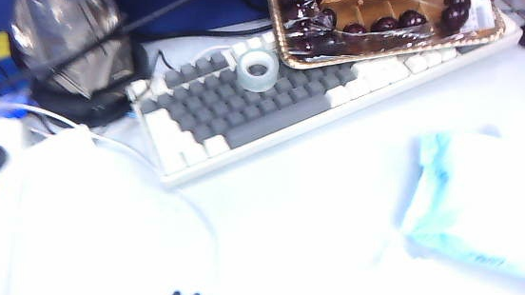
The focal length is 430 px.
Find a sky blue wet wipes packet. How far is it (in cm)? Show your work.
Location: (466, 210)
Opposite edges: (461, 259), (488, 136)
Size in the image = sqrt((488 - 461)^2 + (259 - 136)^2) = 126 px
Physical size ≈ 11.1 cm
Distance from the camera = focal length * physical size / size in the image = 430 * 11.1 / 126 = 37.9 cm
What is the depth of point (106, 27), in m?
0.476
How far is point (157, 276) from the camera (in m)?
0.390
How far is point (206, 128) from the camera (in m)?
0.455
